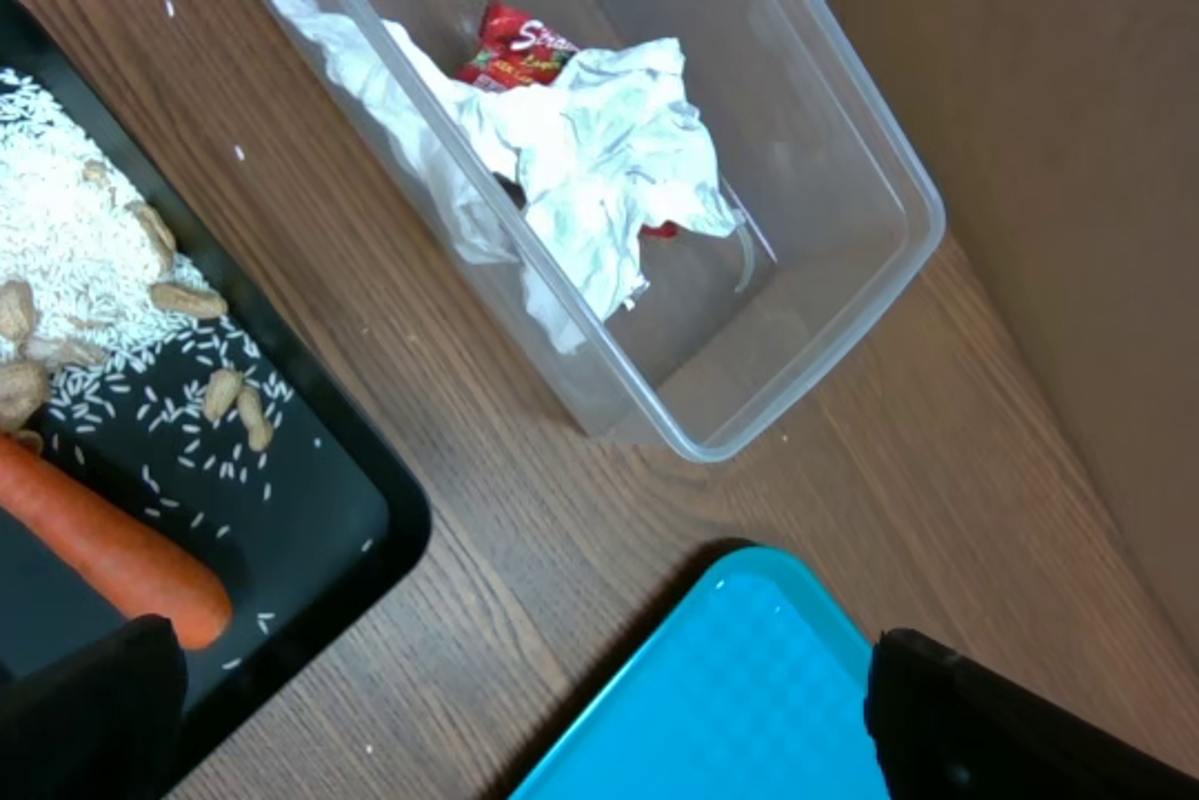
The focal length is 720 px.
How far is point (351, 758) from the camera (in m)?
0.313
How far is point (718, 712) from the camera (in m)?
0.380
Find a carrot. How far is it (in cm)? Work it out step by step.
Location: (143, 574)
Endpoints: (46, 543), (83, 488)
Span in the image = √((83 - 46)² + (543 - 488)²) = 66 px
True span ≈ 2.3 cm
Distance from the camera = focal length × true span / span in the image = 720 × 2.3 / 66 = 25.1 cm
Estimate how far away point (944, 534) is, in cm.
45.0
